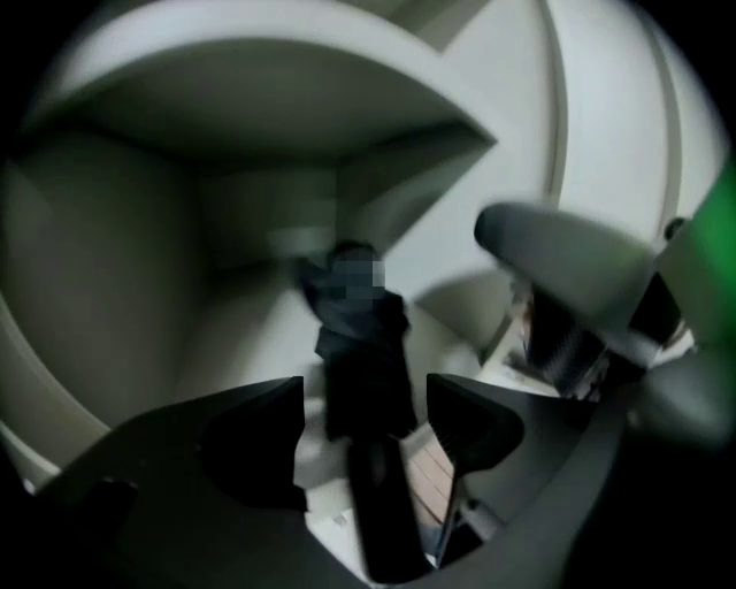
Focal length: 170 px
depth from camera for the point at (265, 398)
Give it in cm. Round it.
5
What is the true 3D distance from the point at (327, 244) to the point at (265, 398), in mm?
400
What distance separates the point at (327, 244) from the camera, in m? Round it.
0.41
